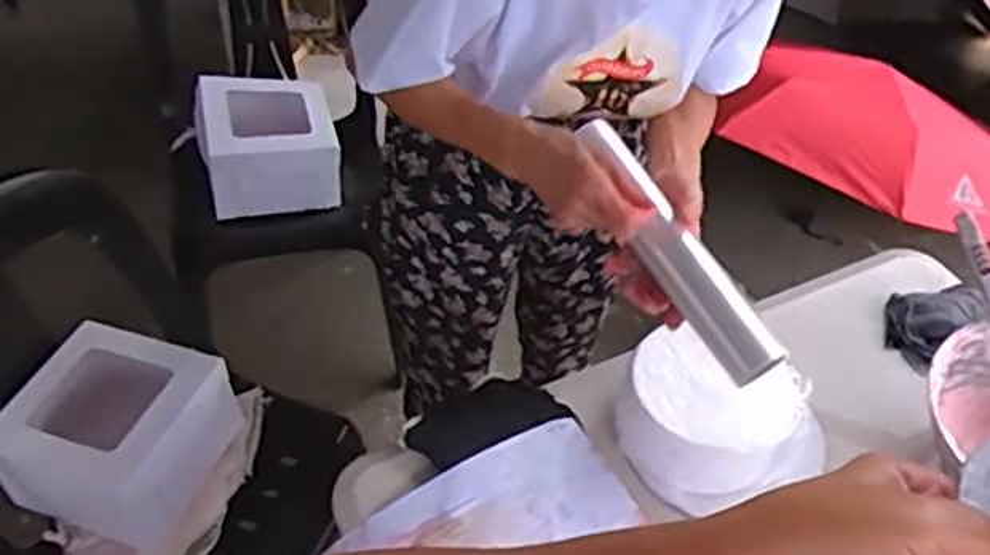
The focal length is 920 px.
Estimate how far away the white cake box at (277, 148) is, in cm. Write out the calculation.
Edge pixels: (199, 148), (341, 148)
True size ~ 25.8 cm
Size in pixels = 341 - 199 = 142 px
Depth = focal length * true size / size in pixels = 920 * 25.8 / 142 = 167.2 cm
